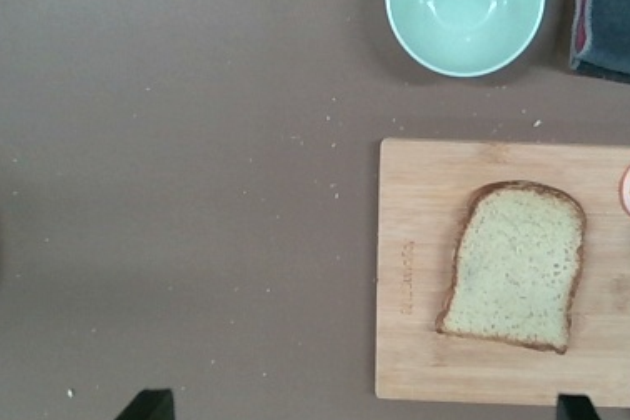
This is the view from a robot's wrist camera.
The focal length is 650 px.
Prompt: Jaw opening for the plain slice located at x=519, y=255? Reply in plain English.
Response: For the plain slice located at x=519, y=255, the width is 4.2 inches.

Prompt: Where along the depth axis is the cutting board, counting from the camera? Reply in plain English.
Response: The cutting board lies at roughly 21.7 inches from the camera.

